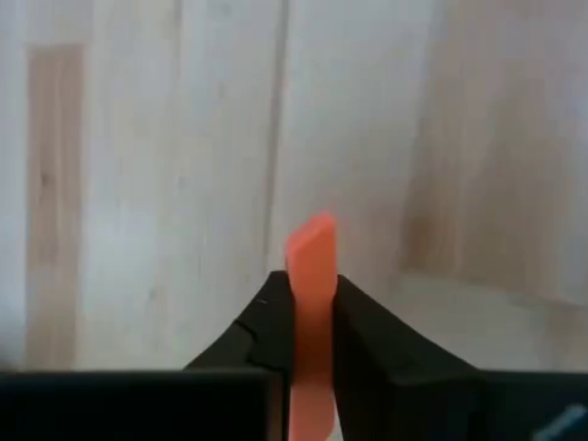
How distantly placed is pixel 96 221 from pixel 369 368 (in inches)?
5.54

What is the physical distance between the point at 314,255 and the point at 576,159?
0.069 m

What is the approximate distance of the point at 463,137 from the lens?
4.26 inches

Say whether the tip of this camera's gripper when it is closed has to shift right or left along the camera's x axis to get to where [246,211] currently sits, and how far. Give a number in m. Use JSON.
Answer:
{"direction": "left", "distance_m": 0.020}

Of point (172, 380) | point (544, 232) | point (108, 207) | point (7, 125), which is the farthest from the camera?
point (7, 125)

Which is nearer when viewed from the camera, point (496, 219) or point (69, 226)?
point (496, 219)

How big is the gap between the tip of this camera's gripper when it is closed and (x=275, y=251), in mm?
27

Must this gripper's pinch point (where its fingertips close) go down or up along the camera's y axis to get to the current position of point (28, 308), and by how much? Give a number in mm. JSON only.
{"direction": "down", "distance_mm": 24}

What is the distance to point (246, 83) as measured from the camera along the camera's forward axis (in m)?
0.133

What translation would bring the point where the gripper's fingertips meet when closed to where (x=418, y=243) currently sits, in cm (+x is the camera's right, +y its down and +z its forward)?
(3.1, -1.3, 0.5)

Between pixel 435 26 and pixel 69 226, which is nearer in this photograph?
pixel 435 26

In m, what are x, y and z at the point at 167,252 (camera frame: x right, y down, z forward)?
(-0.049, 0.013, 0.151)

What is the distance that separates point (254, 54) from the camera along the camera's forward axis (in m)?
0.131

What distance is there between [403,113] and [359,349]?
0.232 feet

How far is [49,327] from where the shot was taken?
0.599ft

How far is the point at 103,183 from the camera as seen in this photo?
162 mm

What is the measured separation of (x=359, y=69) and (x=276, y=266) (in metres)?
0.066

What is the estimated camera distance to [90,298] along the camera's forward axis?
0.170m

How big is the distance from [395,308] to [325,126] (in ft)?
0.191

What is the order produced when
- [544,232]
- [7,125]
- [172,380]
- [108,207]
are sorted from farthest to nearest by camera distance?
[7,125], [108,207], [544,232], [172,380]

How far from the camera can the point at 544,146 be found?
0.101m

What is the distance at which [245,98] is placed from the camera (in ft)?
0.436

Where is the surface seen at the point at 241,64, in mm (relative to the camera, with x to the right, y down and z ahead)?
(-18, -52, 133)

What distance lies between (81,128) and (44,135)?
0.025 meters

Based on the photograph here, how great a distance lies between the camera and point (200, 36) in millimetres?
138

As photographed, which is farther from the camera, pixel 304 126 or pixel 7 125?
pixel 7 125

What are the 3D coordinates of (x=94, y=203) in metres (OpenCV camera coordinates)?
(-0.085, -0.007, 0.165)
